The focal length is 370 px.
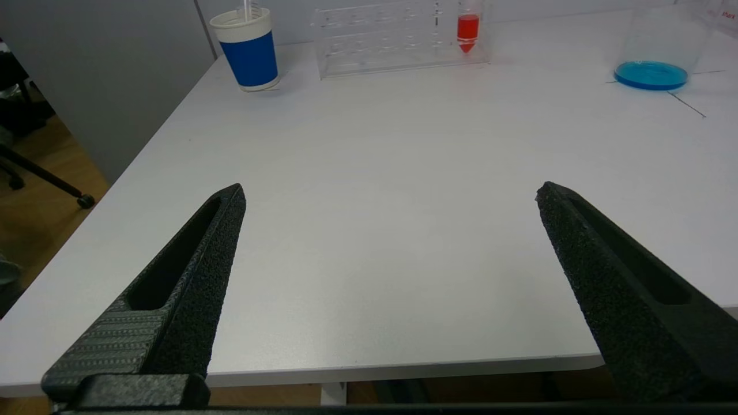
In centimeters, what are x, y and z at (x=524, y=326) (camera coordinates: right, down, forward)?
(9.5, 7.3, 22.0)

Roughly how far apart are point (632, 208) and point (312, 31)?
0.573 metres

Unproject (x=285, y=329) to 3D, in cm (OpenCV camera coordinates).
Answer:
(-5.1, 8.0, 23.7)

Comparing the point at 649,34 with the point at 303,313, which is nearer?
the point at 303,313

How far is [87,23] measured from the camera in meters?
0.714

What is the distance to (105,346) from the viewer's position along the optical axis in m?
0.066

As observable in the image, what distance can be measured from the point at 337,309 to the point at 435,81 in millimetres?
352

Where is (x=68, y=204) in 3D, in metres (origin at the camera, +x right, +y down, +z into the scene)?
(-1.378, -0.002, 1.709)

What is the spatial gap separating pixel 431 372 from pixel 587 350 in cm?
8.8

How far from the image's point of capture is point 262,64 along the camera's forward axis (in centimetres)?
50.2

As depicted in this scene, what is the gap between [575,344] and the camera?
0.209 metres

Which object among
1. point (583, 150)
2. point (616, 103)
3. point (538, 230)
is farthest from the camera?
point (616, 103)

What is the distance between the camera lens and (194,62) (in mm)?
761

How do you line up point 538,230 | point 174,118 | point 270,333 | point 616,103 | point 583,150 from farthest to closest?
point 174,118, point 616,103, point 583,150, point 538,230, point 270,333

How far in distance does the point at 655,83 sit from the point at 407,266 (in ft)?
1.207

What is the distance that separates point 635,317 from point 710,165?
33.5 centimetres

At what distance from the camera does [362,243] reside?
285mm

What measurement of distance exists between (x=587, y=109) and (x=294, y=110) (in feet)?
1.091

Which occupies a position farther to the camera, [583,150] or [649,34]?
[649,34]

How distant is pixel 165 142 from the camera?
439 mm

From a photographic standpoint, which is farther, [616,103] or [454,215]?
[616,103]

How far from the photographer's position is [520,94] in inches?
17.10

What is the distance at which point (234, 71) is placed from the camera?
0.514 metres
